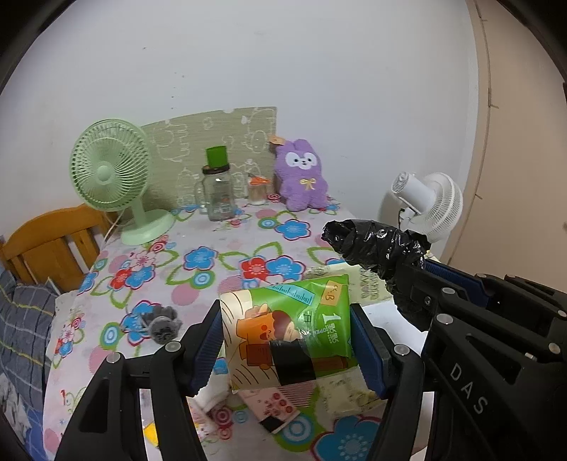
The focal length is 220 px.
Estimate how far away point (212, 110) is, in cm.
49.8
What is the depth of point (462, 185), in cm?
89.4
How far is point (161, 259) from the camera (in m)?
0.42
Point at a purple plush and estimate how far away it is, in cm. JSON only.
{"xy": [304, 188], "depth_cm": 55.7}
